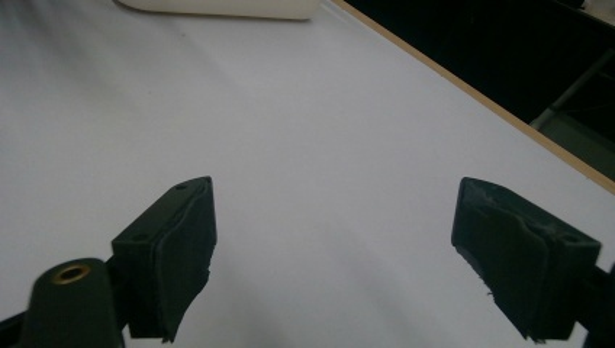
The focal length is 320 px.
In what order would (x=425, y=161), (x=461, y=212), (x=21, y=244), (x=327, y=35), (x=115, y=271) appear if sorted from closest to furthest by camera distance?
(x=115, y=271) → (x=461, y=212) → (x=21, y=244) → (x=425, y=161) → (x=327, y=35)

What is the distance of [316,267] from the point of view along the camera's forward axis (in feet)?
0.538

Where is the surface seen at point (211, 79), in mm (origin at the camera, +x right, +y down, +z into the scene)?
(-78, -77, 256)

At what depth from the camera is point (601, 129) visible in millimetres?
1336

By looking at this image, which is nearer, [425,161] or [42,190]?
[42,190]

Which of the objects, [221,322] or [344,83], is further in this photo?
[344,83]

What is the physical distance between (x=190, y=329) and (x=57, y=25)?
0.262 m

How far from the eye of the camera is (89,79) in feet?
0.699

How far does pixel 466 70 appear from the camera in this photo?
4.815 feet

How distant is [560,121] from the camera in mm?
1378

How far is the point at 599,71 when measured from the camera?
3.967ft

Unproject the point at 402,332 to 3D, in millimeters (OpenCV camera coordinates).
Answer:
(47, 78, 153)

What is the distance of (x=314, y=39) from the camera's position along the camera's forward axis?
1.227 ft

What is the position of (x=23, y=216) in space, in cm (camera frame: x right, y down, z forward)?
(-12.5, 1.9, 13.8)

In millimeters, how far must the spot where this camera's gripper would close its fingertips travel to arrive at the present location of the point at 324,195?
89

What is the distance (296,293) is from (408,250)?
7.8 cm

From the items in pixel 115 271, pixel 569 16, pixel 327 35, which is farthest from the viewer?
pixel 569 16

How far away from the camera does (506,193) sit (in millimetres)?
85

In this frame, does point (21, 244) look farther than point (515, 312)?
Yes

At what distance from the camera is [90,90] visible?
0.206m

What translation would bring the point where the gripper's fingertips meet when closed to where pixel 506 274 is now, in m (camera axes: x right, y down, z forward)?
(0.040, 0.018, -0.036)

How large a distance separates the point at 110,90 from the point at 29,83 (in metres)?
0.043

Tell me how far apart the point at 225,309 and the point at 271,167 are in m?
0.094

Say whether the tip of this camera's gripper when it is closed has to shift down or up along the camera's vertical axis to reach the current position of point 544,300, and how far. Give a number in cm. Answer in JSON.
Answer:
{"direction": "down", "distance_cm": 2.1}

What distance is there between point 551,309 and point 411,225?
0.459ft

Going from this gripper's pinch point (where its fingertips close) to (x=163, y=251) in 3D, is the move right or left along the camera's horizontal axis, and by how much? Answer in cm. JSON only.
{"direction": "left", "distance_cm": 3.8}

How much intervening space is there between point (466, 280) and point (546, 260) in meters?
0.138
